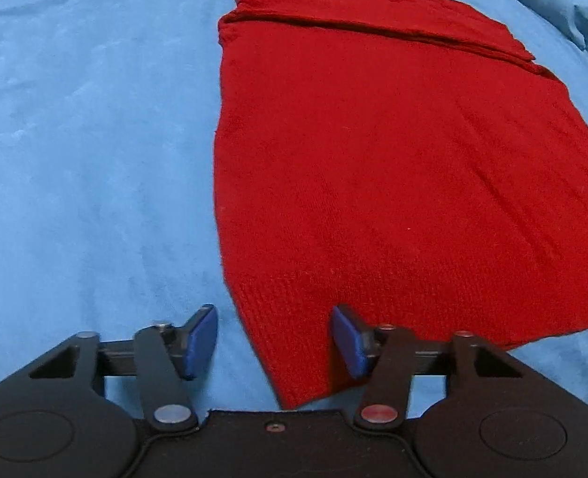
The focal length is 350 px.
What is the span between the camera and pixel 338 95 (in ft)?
0.761

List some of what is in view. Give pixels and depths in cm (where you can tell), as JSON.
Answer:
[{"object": "red knitted garment", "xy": [398, 142]}, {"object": "wide bed", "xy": [44, 119], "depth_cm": 18.4}]

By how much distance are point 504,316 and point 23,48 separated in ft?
1.507

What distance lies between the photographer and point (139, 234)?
0.508 feet

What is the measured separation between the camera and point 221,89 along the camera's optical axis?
0.720 feet

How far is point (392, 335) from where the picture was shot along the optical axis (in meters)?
0.100

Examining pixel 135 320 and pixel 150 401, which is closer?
pixel 150 401

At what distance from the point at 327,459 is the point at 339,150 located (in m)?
0.174

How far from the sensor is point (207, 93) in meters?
0.213

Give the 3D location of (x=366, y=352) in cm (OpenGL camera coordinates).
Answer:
(2.1, -3.3, -9.7)

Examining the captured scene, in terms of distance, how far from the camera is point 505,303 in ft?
0.519

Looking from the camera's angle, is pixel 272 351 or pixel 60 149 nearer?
pixel 272 351

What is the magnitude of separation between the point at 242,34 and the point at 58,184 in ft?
0.667

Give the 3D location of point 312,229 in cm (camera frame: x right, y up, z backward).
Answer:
(0.9, 0.5, -16.7)

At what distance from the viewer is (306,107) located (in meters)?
0.219

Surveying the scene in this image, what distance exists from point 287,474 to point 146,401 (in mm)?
34

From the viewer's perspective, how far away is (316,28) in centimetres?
29.2

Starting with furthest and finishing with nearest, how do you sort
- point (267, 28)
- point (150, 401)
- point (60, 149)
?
point (267, 28), point (60, 149), point (150, 401)
